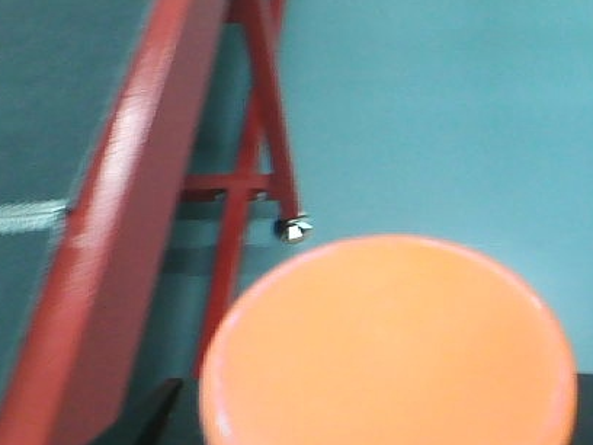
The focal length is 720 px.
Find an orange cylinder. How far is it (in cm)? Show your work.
Location: (388, 387)
Edge pixels: (202, 417), (573, 417)
Apparent span = 573 − 202 = 371 px
Actual span ≈ 4.8 cm
Depth = focal length × actual span / apparent span = 720 × 4.8 / 371 = 9.3 cm
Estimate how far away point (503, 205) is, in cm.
148.3
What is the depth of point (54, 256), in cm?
48.2
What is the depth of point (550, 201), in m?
1.484
